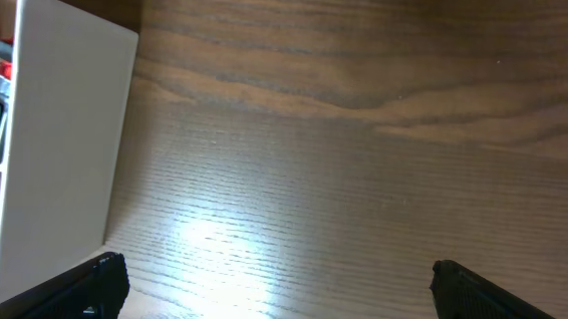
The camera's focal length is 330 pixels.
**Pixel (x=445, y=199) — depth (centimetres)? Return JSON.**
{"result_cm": 25.2}

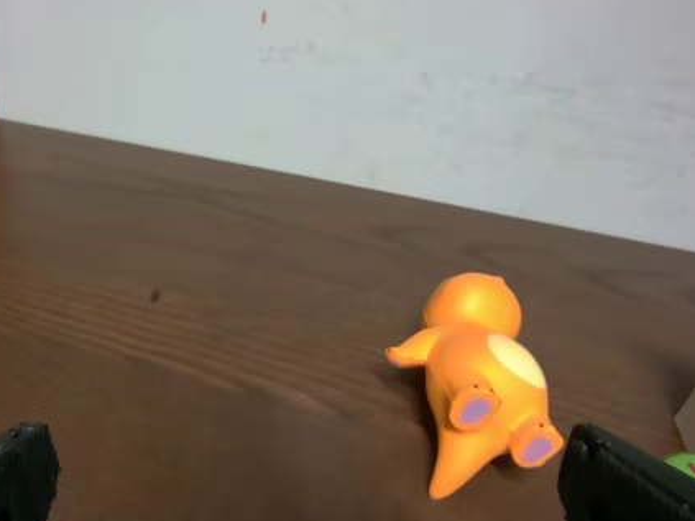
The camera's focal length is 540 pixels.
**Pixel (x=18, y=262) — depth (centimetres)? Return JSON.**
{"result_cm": 40.8}

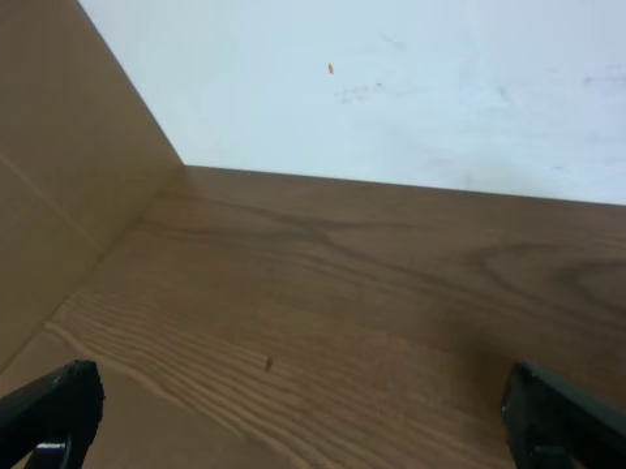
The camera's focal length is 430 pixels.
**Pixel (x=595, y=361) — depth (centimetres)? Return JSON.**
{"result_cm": 35.5}

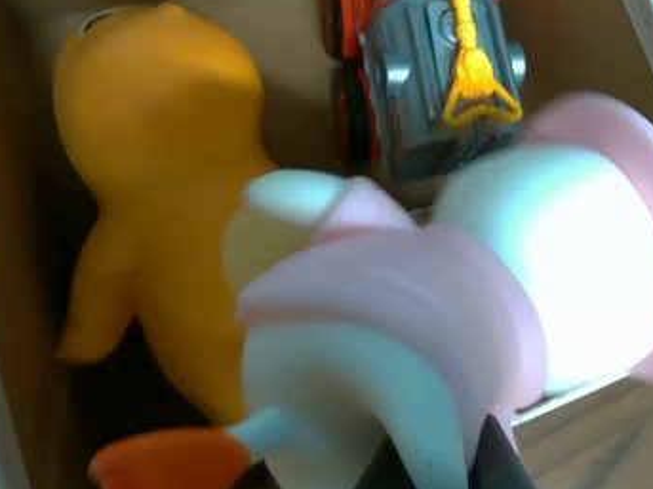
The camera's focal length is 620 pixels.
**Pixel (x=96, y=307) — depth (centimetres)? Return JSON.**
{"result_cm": 18.2}

